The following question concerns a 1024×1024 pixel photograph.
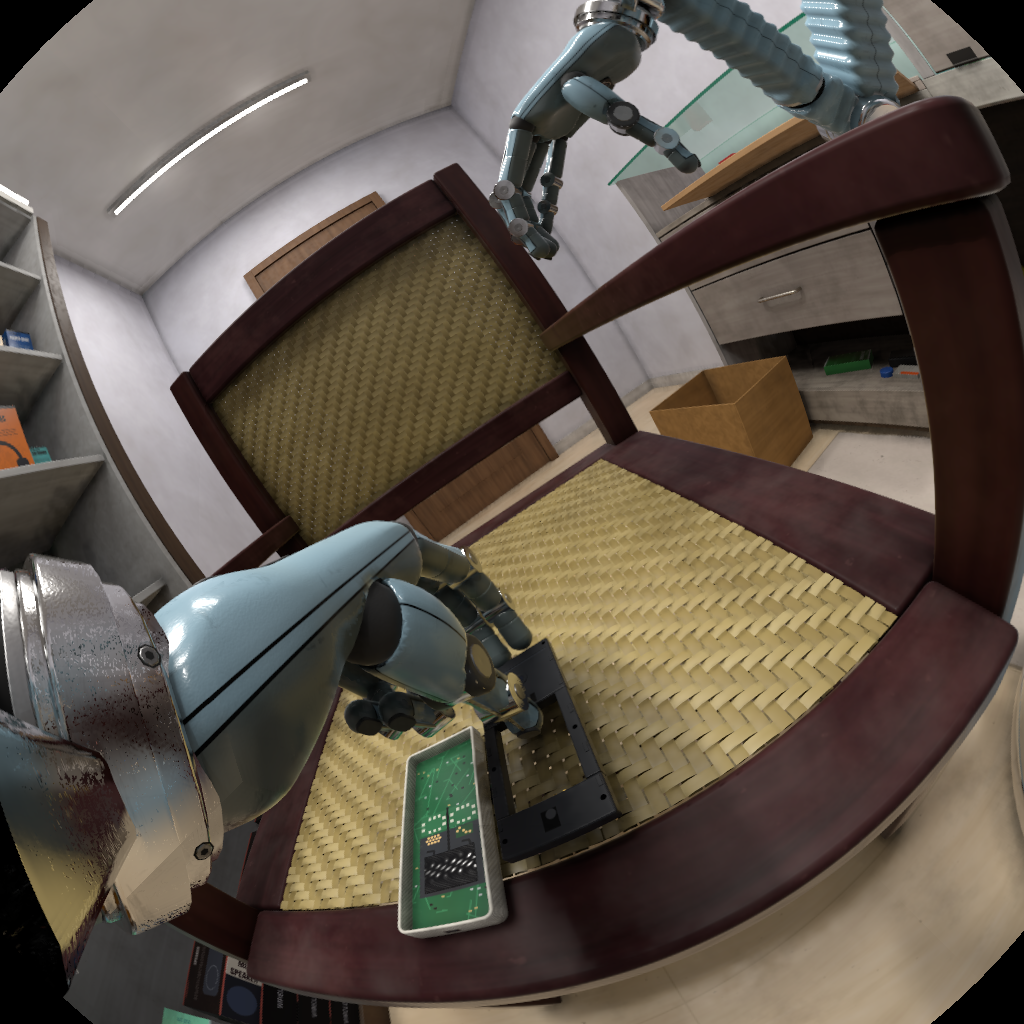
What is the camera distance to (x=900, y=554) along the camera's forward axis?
0.428 ft

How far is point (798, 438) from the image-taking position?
93.0 centimetres

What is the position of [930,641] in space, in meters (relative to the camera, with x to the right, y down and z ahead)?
(0.169, 0.052, 0.091)

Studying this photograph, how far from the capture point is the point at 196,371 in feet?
1.40

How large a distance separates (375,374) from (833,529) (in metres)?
0.51

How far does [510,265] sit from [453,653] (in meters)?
0.48

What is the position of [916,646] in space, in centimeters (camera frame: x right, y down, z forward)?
(16.4, 5.5, 9.5)

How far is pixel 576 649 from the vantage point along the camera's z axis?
0.24m

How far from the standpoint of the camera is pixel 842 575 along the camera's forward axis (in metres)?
0.15

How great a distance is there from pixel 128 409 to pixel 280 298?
1563 mm

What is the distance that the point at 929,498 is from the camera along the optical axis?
0.50m

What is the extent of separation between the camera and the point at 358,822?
191 millimetres

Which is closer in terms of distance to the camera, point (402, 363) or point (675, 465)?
point (675, 465)

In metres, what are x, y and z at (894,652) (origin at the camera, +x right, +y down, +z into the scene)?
(0.156, 0.057, 0.102)

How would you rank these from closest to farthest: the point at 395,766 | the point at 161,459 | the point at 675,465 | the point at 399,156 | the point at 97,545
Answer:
the point at 395,766
the point at 675,465
the point at 97,545
the point at 161,459
the point at 399,156

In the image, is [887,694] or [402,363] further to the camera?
[402,363]

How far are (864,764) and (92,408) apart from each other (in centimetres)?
124.8

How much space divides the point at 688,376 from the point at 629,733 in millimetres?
2356

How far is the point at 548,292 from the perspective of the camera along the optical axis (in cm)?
45.8

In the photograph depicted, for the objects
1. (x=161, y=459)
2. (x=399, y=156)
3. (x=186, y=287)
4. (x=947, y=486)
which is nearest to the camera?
(x=947, y=486)

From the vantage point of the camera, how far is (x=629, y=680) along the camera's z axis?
193mm

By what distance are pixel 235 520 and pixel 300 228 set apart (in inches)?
70.19
